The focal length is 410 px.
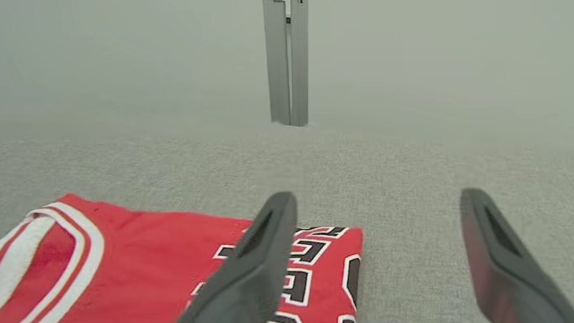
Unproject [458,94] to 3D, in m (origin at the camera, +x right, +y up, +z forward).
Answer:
(0.315, 0.124, 0.716)

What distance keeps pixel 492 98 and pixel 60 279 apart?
69.7 cm

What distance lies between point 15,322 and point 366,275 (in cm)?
19.5

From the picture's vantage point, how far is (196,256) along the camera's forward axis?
0.852 ft

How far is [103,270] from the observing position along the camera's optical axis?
25.4cm

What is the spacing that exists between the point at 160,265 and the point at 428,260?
0.18 metres

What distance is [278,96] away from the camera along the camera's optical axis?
2.675ft

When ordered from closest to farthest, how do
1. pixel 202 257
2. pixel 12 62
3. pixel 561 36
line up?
1. pixel 202 257
2. pixel 561 36
3. pixel 12 62

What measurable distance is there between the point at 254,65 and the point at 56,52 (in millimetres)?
402

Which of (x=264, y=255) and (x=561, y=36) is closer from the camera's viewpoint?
(x=264, y=255)

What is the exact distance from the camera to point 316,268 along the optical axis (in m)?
0.24

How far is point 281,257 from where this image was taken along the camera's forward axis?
9.2 centimetres

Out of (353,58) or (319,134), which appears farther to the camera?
(353,58)

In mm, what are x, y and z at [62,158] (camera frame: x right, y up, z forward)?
(-210, 2, 429)

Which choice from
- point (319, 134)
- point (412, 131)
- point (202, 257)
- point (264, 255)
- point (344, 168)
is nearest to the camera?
point (264, 255)

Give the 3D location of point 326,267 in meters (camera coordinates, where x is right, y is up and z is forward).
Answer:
(0.024, -0.064, 0.245)

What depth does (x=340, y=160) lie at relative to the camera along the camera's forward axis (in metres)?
0.41

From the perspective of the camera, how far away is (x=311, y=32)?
2.428 feet

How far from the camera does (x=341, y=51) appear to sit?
0.74 m

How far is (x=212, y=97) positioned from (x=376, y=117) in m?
0.33

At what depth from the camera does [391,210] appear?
0.33 m

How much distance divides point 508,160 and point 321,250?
0.28m

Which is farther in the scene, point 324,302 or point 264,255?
point 324,302
